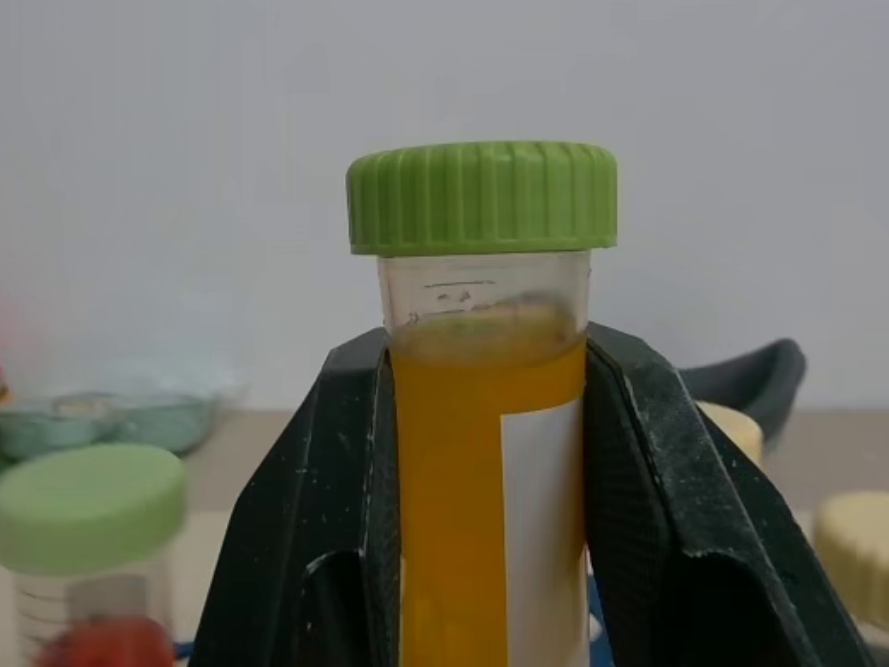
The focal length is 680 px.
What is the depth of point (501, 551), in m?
0.08
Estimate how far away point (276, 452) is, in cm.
6.8
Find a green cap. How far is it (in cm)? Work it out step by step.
Location: (515, 195)
Opposite edges: (349, 203), (616, 193)
Apparent size = √((616 - 349)² + (203 - 193)²) = 267 px
Physical size ≈ 3.0 cm
Depth = focal length × physical size / apparent size = 680 × 3.0 / 267 = 7.6 cm
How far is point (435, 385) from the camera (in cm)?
7.7
